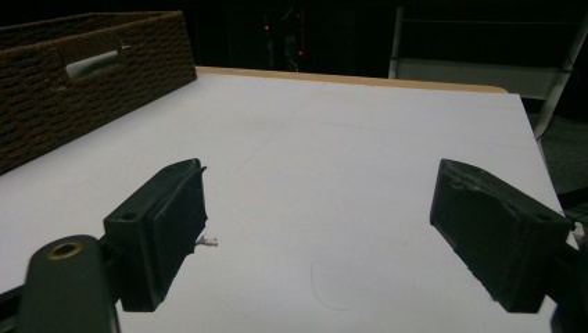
Point (236, 165) is at a depth of 32cm.
The straight-line distance between point (458, 70) and point (236, 165) is 171cm.
In this photo, of point (458, 70) and point (430, 96), the one closer to the camera is point (430, 96).
Relative to the camera, point (547, 63) sits at a depth of 145cm.
The distance from the camera to point (243, 235) comes out to 23cm.
